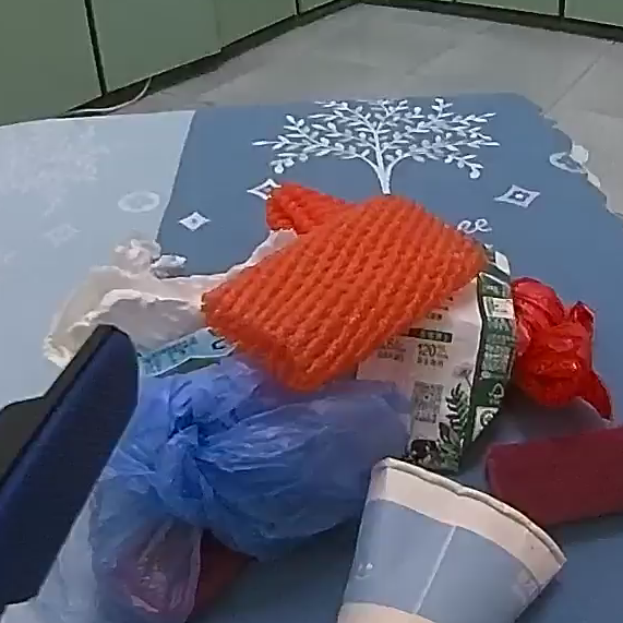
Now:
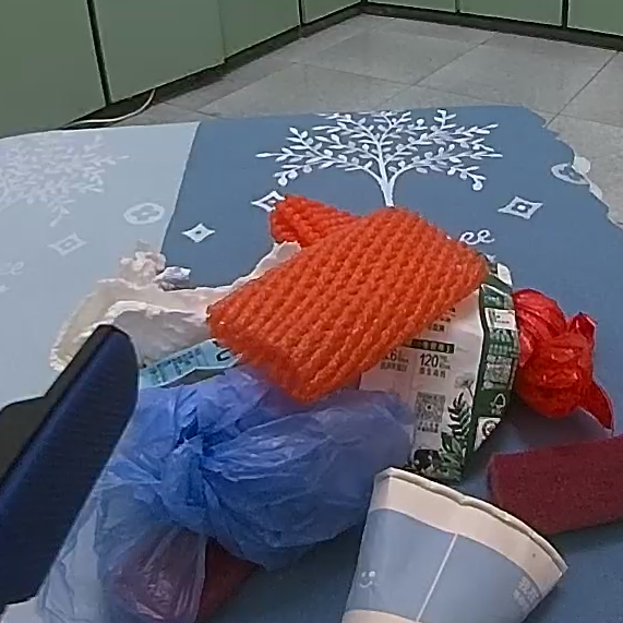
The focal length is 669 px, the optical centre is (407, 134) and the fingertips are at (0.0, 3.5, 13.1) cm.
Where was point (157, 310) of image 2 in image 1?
[152, 298]
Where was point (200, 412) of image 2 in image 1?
[195, 402]
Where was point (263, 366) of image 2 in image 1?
[259, 355]
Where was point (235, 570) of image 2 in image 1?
[229, 562]
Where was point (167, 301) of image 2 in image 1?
[162, 289]
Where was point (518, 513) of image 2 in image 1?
[516, 504]
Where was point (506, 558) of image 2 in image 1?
[505, 549]
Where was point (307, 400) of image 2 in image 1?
[303, 390]
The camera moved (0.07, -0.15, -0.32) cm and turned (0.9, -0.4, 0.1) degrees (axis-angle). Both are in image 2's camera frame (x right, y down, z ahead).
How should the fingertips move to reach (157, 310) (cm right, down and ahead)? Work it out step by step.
Same point in image 1: (152, 298)
Lens distortion: too large to triangulate
Estimated depth: about 29.0 cm
Right of the camera: about -11.7 cm
Down from the camera: about 8.2 cm
From the fingertips = (right, down, depth) - fingertips = (-11.7, 8.2, 29.0) - (0.0, 3.5, 13.1) = (-11.7, 4.7, 15.9) cm
Between the fingers? no
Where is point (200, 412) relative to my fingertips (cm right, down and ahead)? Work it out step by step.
Same point in image 1: (195, 402)
Lens distortion: too large to triangulate
Estimated depth: about 22.1 cm
Right of the camera: about -7.6 cm
Down from the camera: about 10.1 cm
From the fingertips = (right, down, depth) - fingertips = (-7.6, 10.1, 22.1) - (0.0, 3.5, 13.1) = (-7.6, 6.6, 9.0) cm
Between the fingers? no
